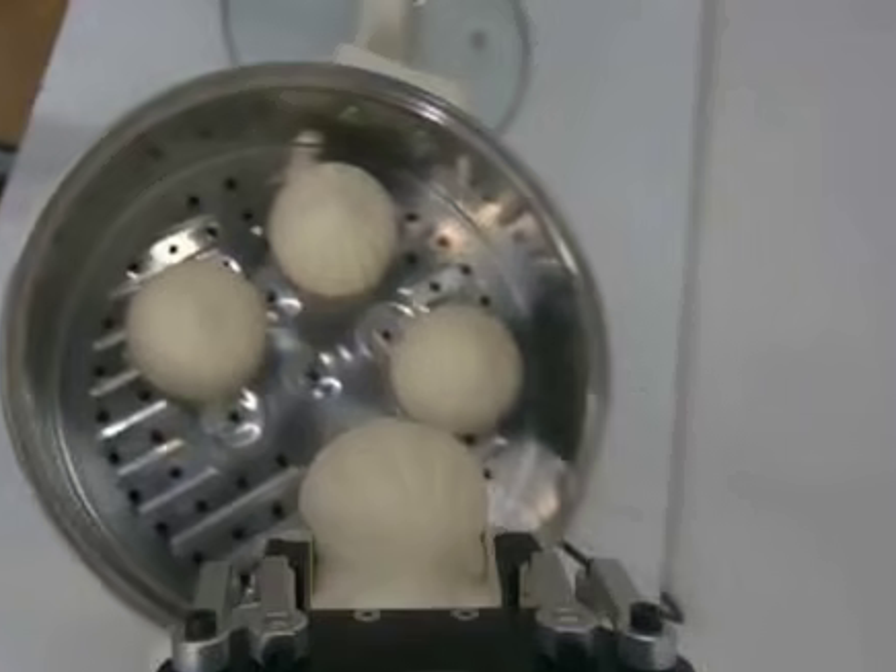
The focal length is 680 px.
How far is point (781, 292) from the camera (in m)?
0.636
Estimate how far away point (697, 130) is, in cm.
67.0
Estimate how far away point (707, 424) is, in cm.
59.7
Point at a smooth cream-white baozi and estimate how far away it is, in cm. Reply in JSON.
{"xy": [196, 323], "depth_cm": 34.4}
